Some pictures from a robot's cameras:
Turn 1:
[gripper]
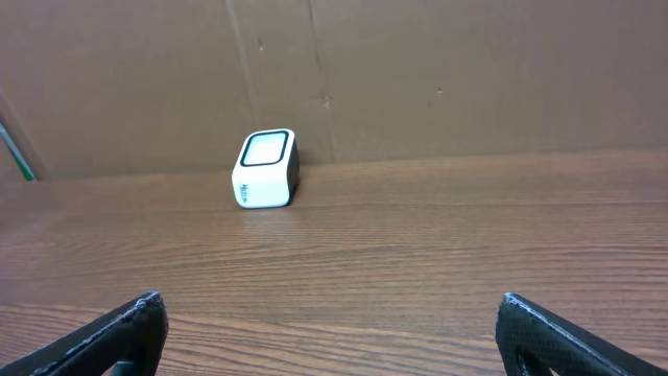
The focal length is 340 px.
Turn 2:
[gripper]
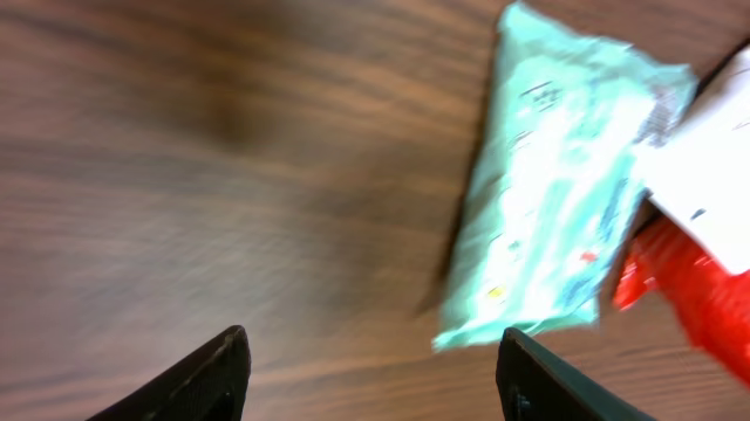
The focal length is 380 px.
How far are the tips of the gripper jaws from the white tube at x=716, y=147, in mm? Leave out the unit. 163
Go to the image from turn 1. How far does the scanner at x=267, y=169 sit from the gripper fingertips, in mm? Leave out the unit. 436
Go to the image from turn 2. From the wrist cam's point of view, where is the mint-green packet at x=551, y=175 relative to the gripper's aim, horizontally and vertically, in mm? right by 72 / up by 20
